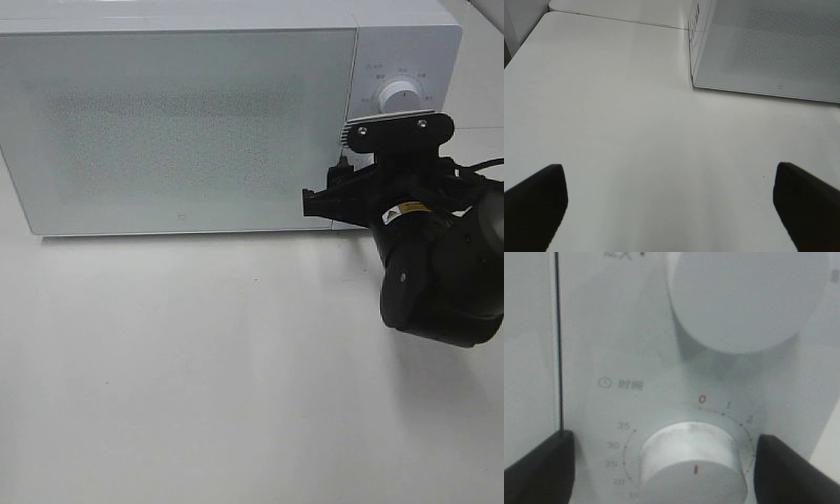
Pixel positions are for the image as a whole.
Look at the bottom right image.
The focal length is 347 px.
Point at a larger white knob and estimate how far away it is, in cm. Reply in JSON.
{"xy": [748, 278], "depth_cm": 7.8}
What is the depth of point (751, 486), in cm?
13.9
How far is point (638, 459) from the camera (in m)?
0.126
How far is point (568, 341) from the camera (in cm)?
10.1
